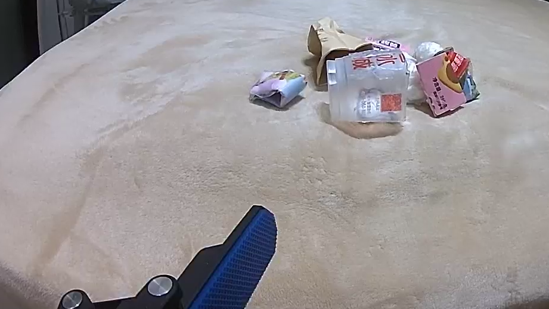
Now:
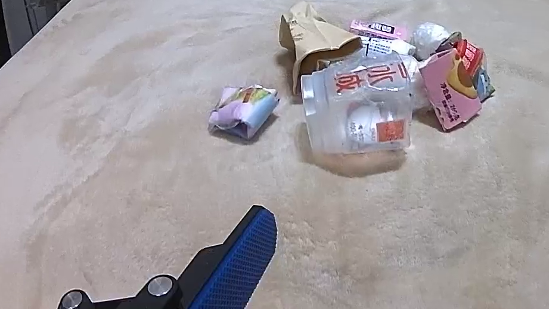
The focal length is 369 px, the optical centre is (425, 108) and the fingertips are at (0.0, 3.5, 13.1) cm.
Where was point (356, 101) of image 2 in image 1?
[367, 88]
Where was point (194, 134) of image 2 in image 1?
[237, 100]
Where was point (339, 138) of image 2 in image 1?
[352, 106]
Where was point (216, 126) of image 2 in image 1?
[256, 95]
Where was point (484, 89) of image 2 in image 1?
[470, 90]
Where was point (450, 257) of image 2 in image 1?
[432, 197]
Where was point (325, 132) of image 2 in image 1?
[342, 101]
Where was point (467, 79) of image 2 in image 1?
[455, 77]
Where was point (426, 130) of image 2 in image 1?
[420, 114]
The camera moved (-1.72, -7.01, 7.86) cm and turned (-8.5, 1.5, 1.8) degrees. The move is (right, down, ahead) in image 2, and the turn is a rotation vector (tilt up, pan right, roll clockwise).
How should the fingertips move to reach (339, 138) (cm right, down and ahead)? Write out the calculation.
In image 1: (352, 106)
Lens distortion: small
With the camera's turn undone = (352, 106) rotated by (8.5, -1.5, -1.8) degrees = (340, 53)
Shift in y = 53 - 138 = -85 px
Pixels from centre = 53 - 108 = -55 px
Depth = (focal length * move down - pixels from centre * move ahead) / shift = (369 * (-7.01) - (-55) * 7.86) / (-85) = (-2586.69 - (-432.3)) / (-85) = -2154.39 / (-85) = 25.3 cm
Right of the camera = (x - centre x) * depth / focal length = (339 - 425) * 25.3 / 369 = -5.9 cm
Down from the camera = (y - centre y) * depth / focal length = (138 - 108) * 25.3 / 369 = 2.1 cm
From the fingertips = (right, down, depth) - fingertips = (-5.9, 2.1, 25.3) - (0.0, 3.5, 13.1) = (-5.9, -1.4, 12.2) cm
Would closing now pinch that exact spot? no
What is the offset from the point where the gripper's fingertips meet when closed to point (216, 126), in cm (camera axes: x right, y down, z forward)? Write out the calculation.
In image 1: (256, 95)
Lens distortion: noticeable, but triangulation still works here
With the camera's turn undone = (256, 95) rotated by (8.5, -1.5, -1.8) degrees = (240, 45)
Shift in y = 45 - 126 = -81 px
Pixels from centre = 45 - 108 = -63 px
Depth = (focal length * move down - pixels from centre * move ahead) / shift = (369 * (-7.01) - (-63) * 7.86) / (-81) = (-2586.69 - (-495.18)) / (-81) = -2091.51 / (-81) = 25.8 cm
Right of the camera: about -16.4 cm
Down from the camera: about 1.4 cm
From the fingertips = (right, down, depth) - fingertips = (-16.4, 1.4, 25.8) - (0.0, 3.5, 13.1) = (-16.4, -2.1, 12.7) cm
Would closing now pinch that exact spot? no
